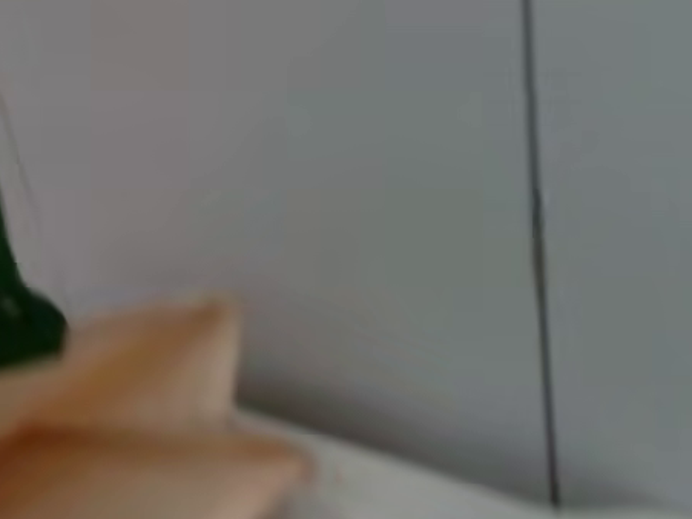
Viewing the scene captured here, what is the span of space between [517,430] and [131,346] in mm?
200

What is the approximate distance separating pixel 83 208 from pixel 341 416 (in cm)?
21.9

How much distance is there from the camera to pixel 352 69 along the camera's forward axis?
1.401 ft

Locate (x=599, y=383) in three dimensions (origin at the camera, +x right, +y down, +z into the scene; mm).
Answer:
(115, 56, 416)

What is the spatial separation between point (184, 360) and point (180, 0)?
18.0cm

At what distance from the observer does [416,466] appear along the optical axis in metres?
0.514

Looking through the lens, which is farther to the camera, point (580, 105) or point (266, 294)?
point (266, 294)

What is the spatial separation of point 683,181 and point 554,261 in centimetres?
6.9

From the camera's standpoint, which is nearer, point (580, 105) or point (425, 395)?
point (580, 105)

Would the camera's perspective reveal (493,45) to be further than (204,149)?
No

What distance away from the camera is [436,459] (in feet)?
1.647

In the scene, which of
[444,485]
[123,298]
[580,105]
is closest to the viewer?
[580,105]

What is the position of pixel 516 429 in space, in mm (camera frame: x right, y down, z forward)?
(85, 84, 457)

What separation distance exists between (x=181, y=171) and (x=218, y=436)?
156 mm

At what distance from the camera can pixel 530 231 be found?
1.330 feet

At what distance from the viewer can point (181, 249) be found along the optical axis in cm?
56.9

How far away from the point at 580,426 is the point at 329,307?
0.492ft

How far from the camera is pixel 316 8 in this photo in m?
0.422

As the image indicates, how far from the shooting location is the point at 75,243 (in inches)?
24.89

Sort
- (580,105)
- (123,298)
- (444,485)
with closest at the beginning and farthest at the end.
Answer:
(580,105), (444,485), (123,298)

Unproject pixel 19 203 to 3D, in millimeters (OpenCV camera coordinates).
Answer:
(-222, -38, 651)

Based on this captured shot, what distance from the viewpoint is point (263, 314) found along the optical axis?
545 mm

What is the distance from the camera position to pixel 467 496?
1.494 ft
